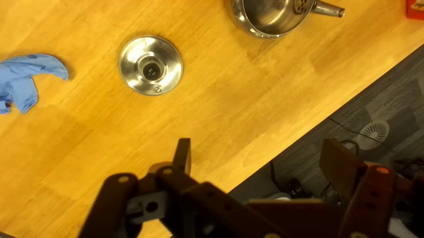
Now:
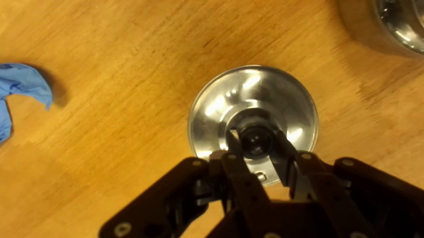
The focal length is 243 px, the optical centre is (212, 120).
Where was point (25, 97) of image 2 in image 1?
[46, 75]
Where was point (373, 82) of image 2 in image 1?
[253, 50]
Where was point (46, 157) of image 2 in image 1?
[63, 113]
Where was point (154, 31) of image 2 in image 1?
[127, 29]
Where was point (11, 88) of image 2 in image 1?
[41, 69]
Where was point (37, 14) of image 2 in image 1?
[51, 22]
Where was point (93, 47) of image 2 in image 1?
[89, 40]
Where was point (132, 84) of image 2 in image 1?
[115, 61]
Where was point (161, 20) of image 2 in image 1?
[130, 22]
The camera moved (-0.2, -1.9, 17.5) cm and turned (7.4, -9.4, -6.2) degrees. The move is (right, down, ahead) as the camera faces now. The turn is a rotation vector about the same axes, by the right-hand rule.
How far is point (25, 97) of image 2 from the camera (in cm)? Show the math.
Same point in image 1: (46, 75)
Lens distortion: small
Corrected for the turn = (46, 75) rotated by (-7.4, 9.4, 6.2) degrees = (105, 96)
Shift in x = 105 - 25 = 80 px
Pixels from centre = 105 - 212 = -107 px
Depth = (focal length * move right - pixels from centre * move ahead) / shift = (243 * (-0.2) - (-107) * 17.5) / 80 = (-48.6 - (-1872.5)) / 80 = 1823.9 / 80 = 22.8 cm
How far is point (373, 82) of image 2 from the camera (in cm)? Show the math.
Same point in image 1: (253, 50)
Lens distortion: small
Corrected for the turn = (253, 50) rotated by (-7.4, 9.4, 6.2) degrees = (300, 88)
Shift in x = 300 - 373 = -73 px
Pixels from centre = 300 - 212 = 88 px
Depth = (focal length * move right - pixels from centre * move ahead) / shift = (243 * (-0.2) - 88 * 17.5) / (-73) = (-48.6 - 1540) / (-73) = -1588.6 / (-73) = 21.8 cm
